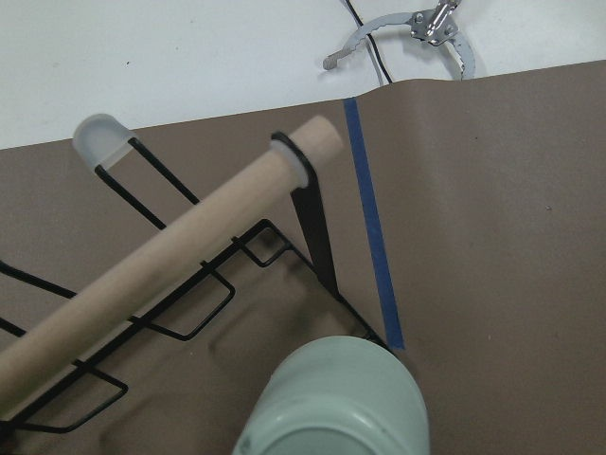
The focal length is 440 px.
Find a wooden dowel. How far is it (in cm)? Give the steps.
Position in the image: (239, 203)
Edges: (123, 260), (152, 298)
Span in the image = √((152 − 123)² + (298 − 260)²) = 48 px
Actual span ≈ 1.3 cm
Depth = focal length × actual span / span in the image = 440 × 1.3 / 48 = 11.9 cm
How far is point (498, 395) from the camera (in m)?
0.265
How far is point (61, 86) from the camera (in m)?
0.526
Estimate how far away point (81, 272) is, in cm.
31.8
